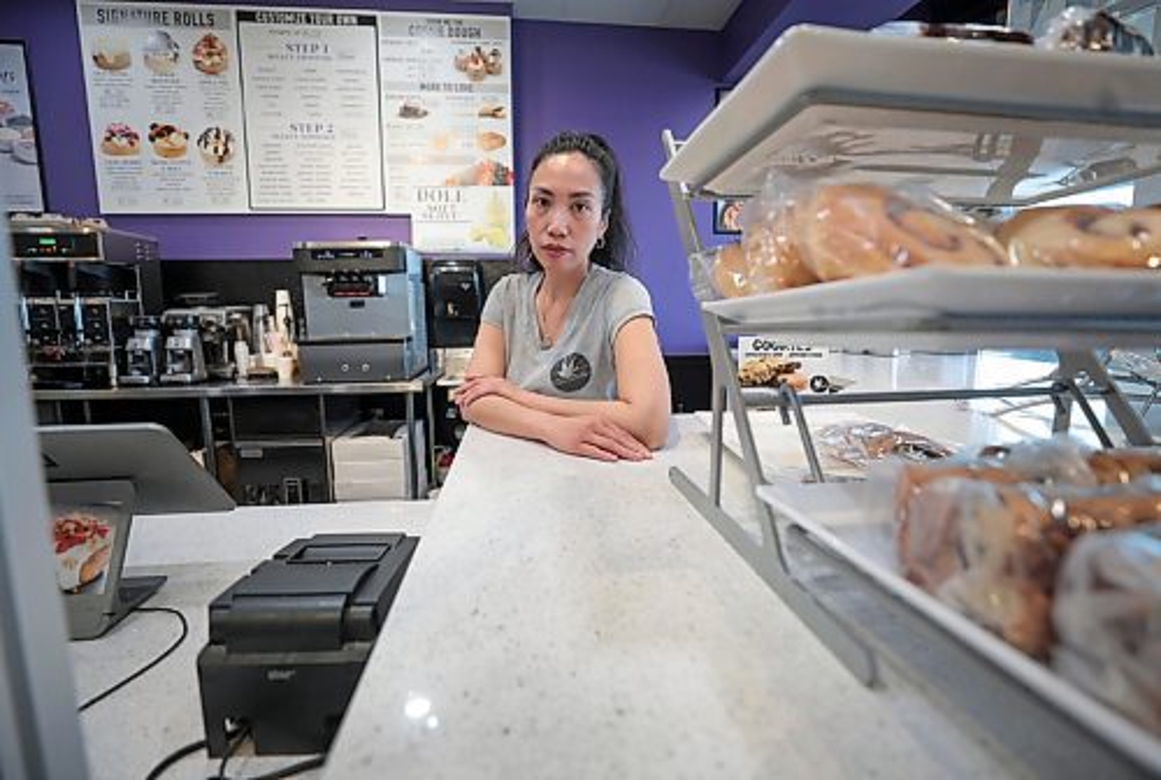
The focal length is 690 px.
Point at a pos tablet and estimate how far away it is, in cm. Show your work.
Pixel: (110, 509)
Edge pixels: (75, 637), (140, 423)
Size in the image = √((140 − 75)² + (637 − 423)²) = 224 px
True size ≈ 24.1 cm
Depth = focal length × true size / size in the image = 690 × 24.1 / 224 = 74.2 cm
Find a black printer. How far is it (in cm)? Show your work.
Pixel: (298, 639)
Edge pixels: (212, 755), (377, 535)
Size in the image = √((377 − 212)² + (755 − 535)²) = 275 px
True size ≈ 23.0 cm
Depth = focal length × true size / size in the image = 690 × 23.0 / 275 = 57.7 cm
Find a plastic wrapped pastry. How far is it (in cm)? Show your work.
Pixel: (885, 233)
Edge pixels: (795, 221), (1001, 247)
Size in the image = √((1001 − 795)² + (247 − 221)²) = 208 px
True size ≈ 14.0 cm
Depth = focal length × true size / size in the image = 690 × 14.0 / 208 = 46.4 cm
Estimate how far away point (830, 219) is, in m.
0.482
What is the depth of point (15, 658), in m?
0.320
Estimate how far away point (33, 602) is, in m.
0.325
